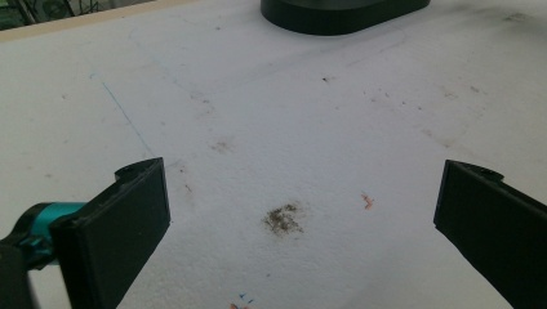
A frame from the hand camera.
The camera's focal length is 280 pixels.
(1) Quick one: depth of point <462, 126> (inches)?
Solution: Around 9.2 inches
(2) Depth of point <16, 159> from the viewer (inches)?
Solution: Around 7.5 inches
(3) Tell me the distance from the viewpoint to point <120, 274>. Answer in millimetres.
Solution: Around 65 millimetres
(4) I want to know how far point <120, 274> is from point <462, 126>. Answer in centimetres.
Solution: Around 26.1 centimetres
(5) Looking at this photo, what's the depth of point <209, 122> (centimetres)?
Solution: Around 22.3 centimetres
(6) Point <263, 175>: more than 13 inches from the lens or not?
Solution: Nope
